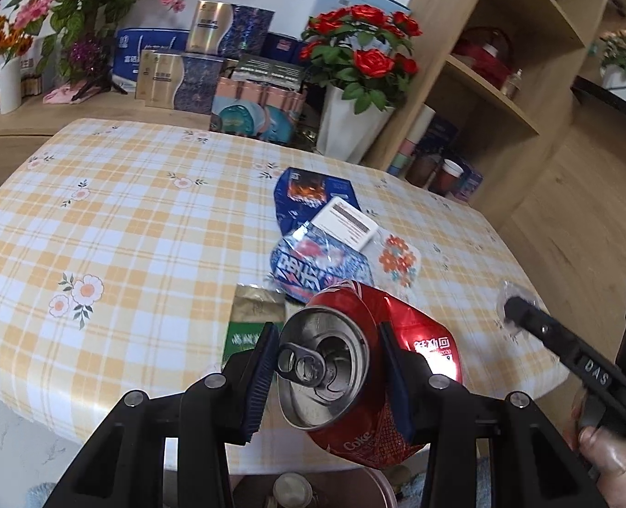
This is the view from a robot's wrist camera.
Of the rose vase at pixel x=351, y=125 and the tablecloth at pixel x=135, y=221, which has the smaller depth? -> tablecloth
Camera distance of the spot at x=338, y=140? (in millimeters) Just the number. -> 643
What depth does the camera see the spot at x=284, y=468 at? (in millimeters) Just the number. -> 193
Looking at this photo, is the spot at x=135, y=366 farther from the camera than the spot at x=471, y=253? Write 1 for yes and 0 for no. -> 0
